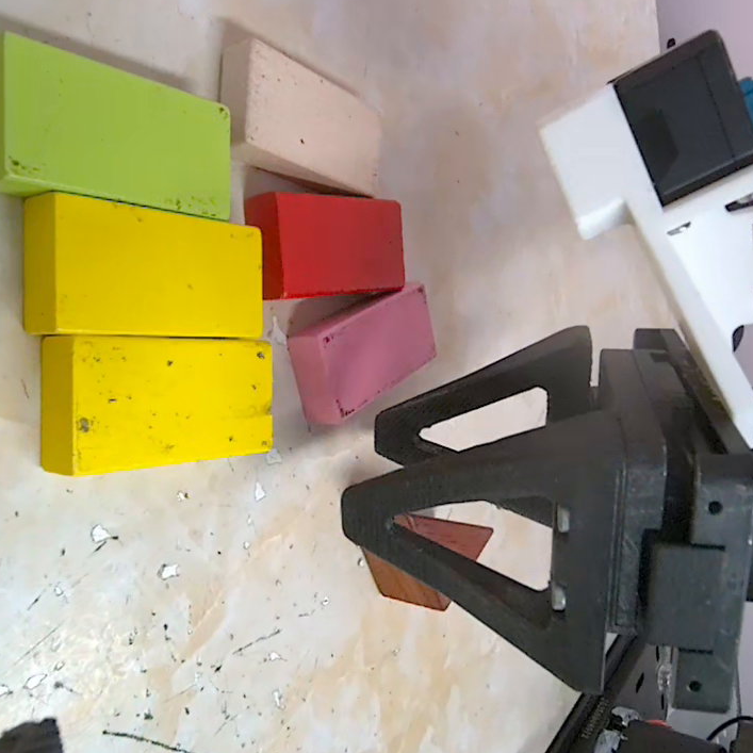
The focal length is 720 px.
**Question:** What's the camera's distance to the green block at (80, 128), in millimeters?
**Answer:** Roughly 162 millimeters.

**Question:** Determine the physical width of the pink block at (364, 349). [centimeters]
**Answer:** Roughly 3.0 centimeters.

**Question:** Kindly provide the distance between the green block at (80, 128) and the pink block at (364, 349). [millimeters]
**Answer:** Roughly 110 millimeters.

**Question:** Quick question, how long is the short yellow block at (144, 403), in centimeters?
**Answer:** Roughly 6.0 centimeters.

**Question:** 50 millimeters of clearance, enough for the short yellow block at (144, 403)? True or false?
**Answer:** True.

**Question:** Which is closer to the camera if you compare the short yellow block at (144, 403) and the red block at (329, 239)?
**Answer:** The short yellow block.

